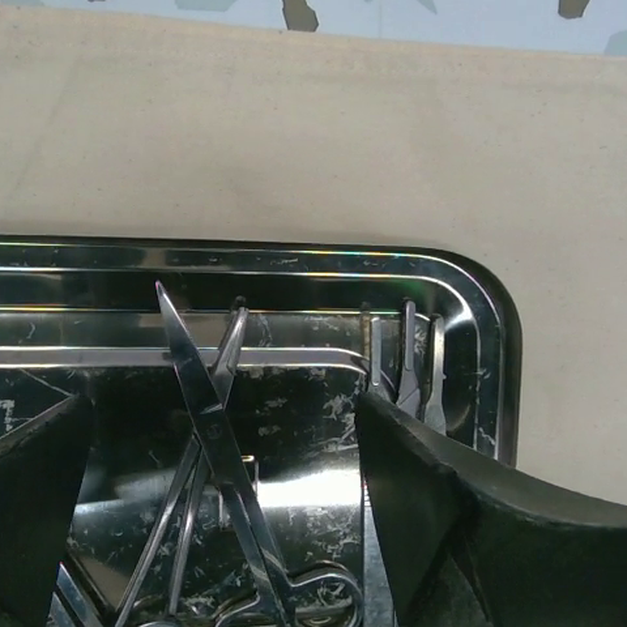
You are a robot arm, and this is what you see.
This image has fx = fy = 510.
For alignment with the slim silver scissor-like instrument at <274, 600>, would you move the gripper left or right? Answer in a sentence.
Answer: Compared with the jaws, the slim silver scissor-like instrument at <274, 600> is off to the right.
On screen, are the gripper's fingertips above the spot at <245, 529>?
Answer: Yes.
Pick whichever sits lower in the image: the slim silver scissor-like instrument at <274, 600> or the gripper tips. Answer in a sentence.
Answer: In the image, the slim silver scissor-like instrument at <274, 600> appears lower than the gripper tips.
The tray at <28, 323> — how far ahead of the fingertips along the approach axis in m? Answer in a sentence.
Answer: The gripper's remaining advance to be level with the tray is 0.023 metres.
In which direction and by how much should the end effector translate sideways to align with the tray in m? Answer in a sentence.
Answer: The sideways correction needed to align the end effector with the tray is 0.061 metres to the left.
